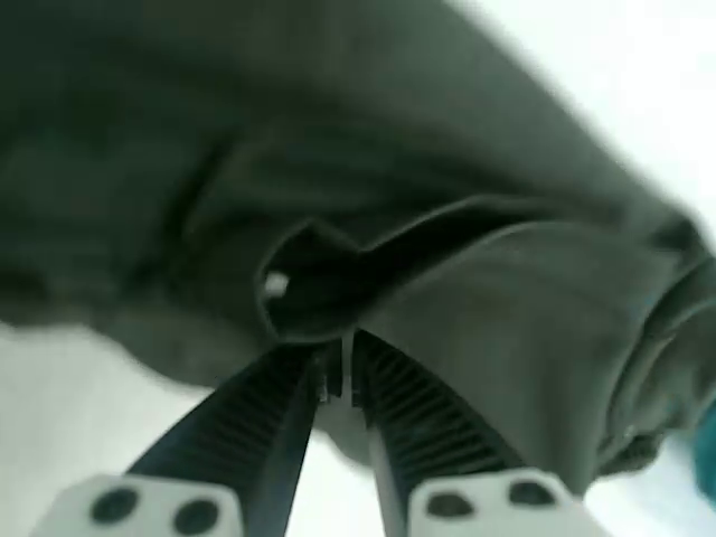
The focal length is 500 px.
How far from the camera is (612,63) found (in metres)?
0.143

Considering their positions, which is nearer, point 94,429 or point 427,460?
point 427,460

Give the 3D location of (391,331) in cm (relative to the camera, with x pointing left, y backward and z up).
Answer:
(-0.6, -14.7, -1.8)

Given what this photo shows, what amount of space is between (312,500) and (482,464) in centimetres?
10.0

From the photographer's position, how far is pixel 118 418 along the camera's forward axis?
0.158 m

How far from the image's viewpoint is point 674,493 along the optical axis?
0.174m

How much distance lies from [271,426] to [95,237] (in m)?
0.085

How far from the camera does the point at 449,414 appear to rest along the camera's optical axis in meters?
0.097

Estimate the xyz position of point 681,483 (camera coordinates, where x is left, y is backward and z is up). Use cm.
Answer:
(-10.8, -17.3, -7.4)

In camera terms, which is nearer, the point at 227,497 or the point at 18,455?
the point at 227,497

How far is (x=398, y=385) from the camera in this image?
4.20 inches

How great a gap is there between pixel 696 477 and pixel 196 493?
17.2 centimetres

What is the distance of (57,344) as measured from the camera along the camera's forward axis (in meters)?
0.151

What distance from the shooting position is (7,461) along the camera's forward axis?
15.9 cm

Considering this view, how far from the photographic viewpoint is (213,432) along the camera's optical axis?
9.1cm

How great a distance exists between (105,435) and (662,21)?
20.6cm

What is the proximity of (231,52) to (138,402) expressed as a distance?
0.107 m

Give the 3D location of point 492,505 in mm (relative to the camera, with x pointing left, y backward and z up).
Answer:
(-18, -73, -34)

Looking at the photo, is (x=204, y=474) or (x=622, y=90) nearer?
(x=204, y=474)

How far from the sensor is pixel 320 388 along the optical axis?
0.405ft

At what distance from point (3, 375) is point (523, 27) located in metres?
0.182

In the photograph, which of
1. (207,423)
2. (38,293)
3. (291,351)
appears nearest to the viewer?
(207,423)

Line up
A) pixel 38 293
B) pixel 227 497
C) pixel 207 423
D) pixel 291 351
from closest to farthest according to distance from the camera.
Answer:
1. pixel 227 497
2. pixel 207 423
3. pixel 291 351
4. pixel 38 293
